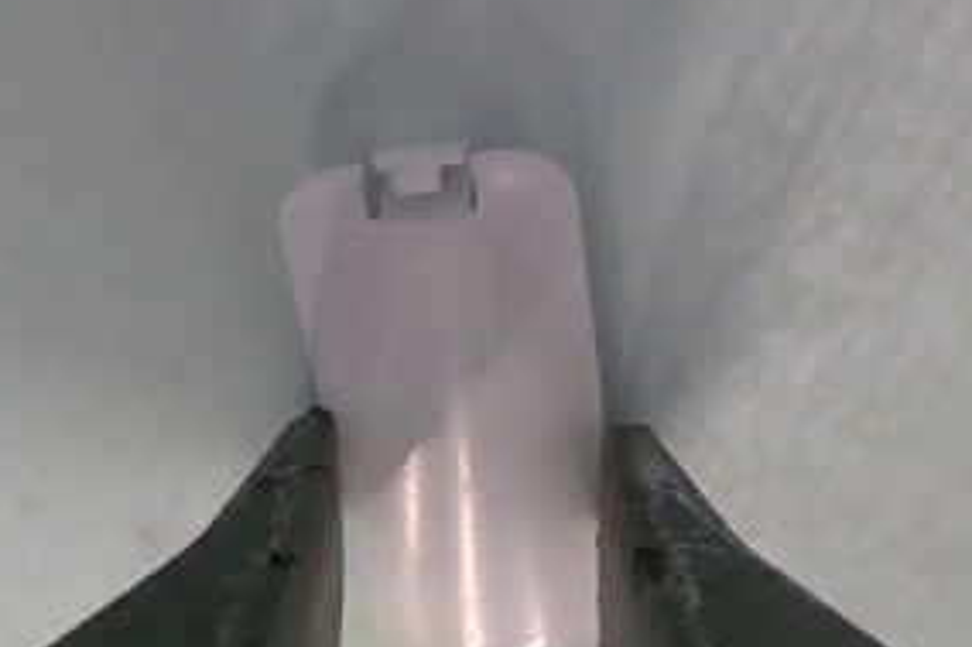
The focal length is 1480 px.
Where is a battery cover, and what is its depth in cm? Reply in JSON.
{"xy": [443, 395], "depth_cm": 14.3}
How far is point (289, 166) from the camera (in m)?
0.135
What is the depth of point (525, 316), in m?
0.140
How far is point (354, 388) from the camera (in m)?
0.144
